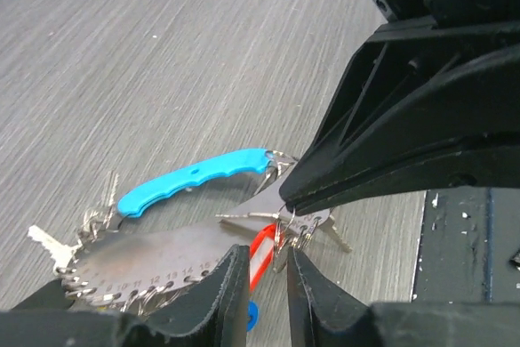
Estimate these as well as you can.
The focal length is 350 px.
Suppose someone rolled the bare silver key located at [62, 254] directly at the red-tagged key located at [263, 244]. Would it head toward the right or left of the photo?
A: left
B: right
=> B
Suppose the red-tagged key located at [263, 244] got nudged directly toward the bare silver key located at [62, 254]. Would it move to the right or left in the image?
A: right
B: left
=> B
